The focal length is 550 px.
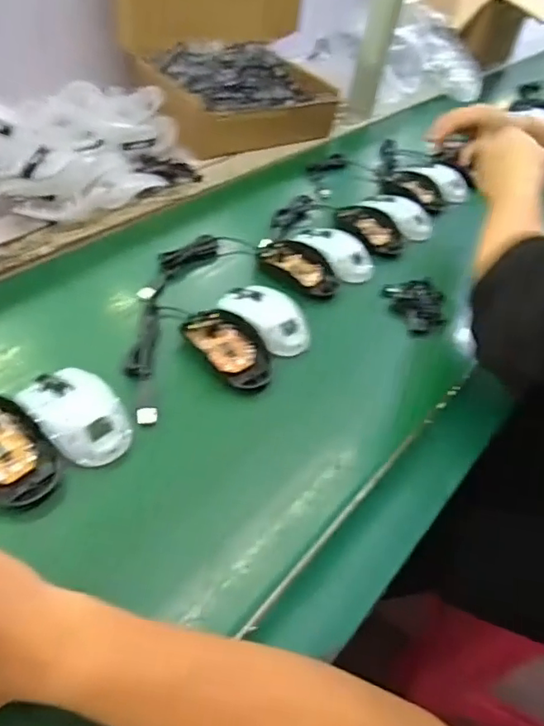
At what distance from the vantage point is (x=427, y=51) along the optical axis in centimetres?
108.2

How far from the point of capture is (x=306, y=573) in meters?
0.401

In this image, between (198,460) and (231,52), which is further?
(231,52)

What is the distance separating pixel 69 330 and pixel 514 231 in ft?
1.468

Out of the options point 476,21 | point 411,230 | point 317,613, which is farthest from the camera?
point 476,21

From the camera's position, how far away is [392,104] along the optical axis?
1055mm

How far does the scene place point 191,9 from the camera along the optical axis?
90.5 cm

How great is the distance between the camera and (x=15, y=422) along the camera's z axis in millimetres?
432

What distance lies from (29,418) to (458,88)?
3.491 ft

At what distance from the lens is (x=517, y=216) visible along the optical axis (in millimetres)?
560

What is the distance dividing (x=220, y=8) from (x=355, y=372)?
2.386 ft

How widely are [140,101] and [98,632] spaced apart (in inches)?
28.88

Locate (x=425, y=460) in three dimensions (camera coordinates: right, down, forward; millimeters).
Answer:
(130, 83, 470)

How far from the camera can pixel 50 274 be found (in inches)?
22.44

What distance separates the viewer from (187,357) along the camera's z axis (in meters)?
0.518

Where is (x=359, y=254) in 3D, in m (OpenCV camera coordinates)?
(0.104, -0.129, 0.657)

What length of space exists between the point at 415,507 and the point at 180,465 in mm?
197

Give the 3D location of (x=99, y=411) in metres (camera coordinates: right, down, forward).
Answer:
(-0.138, 0.039, 0.441)

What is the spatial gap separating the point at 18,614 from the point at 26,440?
0.571 ft

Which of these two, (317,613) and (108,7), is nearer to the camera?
(317,613)

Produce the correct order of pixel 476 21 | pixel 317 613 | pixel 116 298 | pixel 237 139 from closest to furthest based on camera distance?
pixel 317 613
pixel 116 298
pixel 237 139
pixel 476 21

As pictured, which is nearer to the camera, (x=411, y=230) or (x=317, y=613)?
(x=317, y=613)

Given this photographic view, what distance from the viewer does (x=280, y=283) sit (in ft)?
2.031
